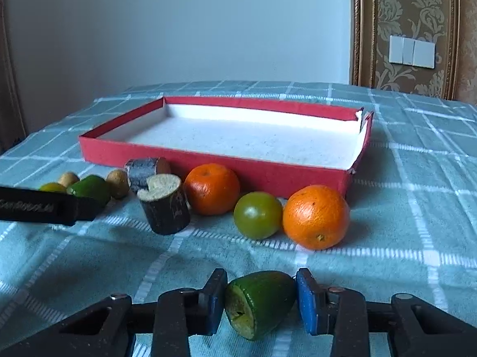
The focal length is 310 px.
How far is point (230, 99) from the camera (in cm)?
43.2
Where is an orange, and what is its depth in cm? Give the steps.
Pixel: (317, 213)
Edge pixels: (287, 202), (346, 231)
Apparent size = √((346 - 287)² + (231 - 202)²) = 66 px
True size ≈ 4.2 cm
Distance = focal length · true size / apparent size = 310 · 4.2 / 66 = 19.7 cm
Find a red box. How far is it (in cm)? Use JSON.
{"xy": [281, 147], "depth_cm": 35.4}
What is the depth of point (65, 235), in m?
0.221
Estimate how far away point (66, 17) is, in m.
0.766
